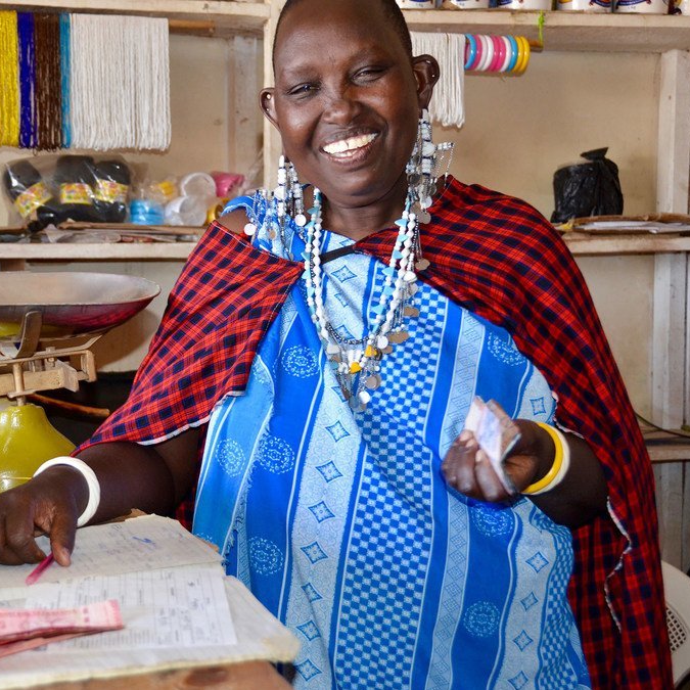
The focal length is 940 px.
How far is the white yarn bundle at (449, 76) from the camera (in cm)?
205.7
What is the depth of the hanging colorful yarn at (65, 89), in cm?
196.6
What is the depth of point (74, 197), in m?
2.07
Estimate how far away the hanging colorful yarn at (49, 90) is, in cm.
196.1
